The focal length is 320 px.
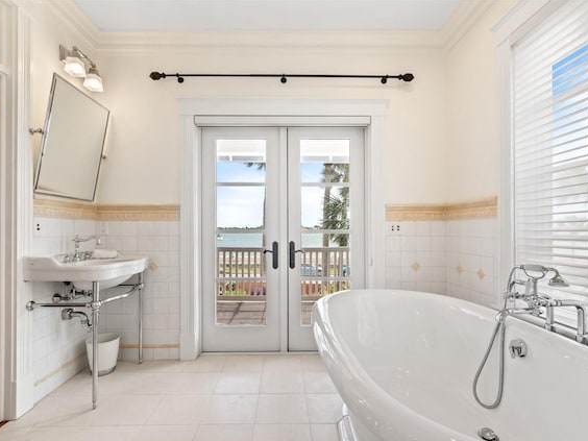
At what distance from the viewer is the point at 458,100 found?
8.01ft

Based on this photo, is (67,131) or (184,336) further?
(184,336)

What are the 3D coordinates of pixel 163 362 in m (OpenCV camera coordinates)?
(-1.04, 1.13, 2.51)

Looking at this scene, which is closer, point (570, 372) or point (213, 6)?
point (570, 372)

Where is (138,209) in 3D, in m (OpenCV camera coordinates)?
(-1.27, -0.09, 2.56)

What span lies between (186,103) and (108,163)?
79 cm

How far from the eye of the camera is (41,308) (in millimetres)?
1978

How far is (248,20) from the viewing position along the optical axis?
94.1 inches

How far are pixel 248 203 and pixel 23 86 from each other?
63.8 inches

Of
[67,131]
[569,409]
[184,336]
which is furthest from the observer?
[184,336]

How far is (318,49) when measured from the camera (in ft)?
8.46

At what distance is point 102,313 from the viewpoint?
8.35 feet

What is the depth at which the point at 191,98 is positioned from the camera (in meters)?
2.55

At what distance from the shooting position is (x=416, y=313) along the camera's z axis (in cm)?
201

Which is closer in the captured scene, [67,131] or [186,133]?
[67,131]

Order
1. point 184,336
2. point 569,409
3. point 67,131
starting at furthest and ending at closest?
point 184,336 → point 67,131 → point 569,409

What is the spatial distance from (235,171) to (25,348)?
1815 mm

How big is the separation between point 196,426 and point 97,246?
1.57 meters

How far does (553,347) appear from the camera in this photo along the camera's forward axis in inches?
49.9

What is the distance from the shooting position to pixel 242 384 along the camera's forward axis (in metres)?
2.17

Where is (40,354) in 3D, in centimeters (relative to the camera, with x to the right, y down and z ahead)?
(-160, 85, 198)

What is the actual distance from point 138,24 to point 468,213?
2.87m

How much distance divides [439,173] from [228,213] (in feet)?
5.90
